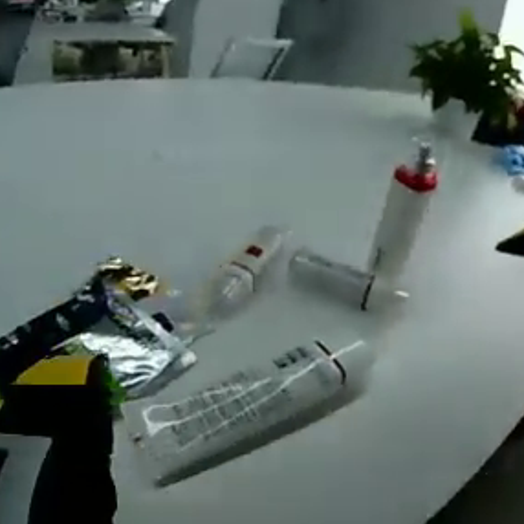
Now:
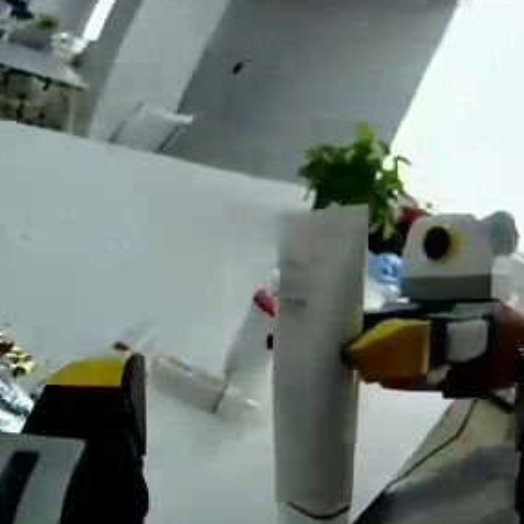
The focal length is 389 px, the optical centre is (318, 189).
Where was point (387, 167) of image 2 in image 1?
[499, 56]
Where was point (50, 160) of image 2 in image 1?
[152, 101]
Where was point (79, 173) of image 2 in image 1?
[185, 106]
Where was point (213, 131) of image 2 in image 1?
[315, 52]
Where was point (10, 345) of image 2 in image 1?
[128, 269]
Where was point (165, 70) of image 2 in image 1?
[251, 9]
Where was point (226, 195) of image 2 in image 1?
[339, 106]
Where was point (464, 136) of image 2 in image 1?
out of view
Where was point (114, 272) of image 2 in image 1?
[237, 184]
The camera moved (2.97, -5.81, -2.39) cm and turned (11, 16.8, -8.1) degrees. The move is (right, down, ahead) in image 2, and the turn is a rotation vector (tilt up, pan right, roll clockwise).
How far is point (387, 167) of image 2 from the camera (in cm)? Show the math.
Same point in image 1: (499, 56)
Lens distortion: too large to triangulate
Depth: about 123.5 cm
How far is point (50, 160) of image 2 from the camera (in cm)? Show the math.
Same point in image 1: (152, 101)
Lens distortion: too large to triangulate
Depth: about 75.3 cm
